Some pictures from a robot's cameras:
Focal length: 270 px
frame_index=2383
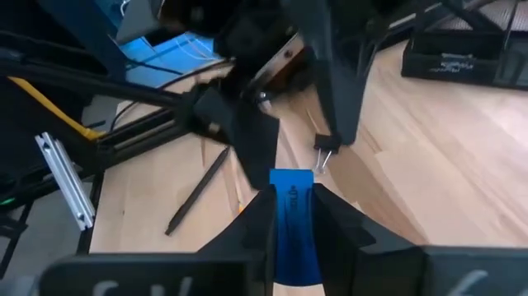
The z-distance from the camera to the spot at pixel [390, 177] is 30 cm.
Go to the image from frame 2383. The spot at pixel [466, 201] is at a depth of 26 cm.
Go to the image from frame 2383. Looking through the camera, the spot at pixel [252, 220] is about 7 cm away.
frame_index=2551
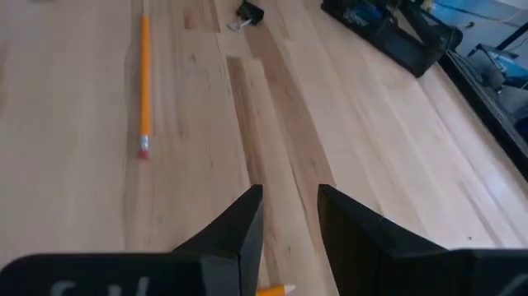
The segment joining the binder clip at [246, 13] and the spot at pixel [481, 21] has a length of 403 cm.
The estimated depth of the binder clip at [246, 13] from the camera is 35 cm.
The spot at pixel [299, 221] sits 23 cm from the camera.
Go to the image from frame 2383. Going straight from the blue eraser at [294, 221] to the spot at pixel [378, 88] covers 33 cm.
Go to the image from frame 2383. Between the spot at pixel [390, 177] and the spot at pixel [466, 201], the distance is 7 cm.
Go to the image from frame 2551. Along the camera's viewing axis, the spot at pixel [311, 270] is 21 cm out.
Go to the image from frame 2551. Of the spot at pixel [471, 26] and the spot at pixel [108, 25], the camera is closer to the spot at pixel [108, 25].
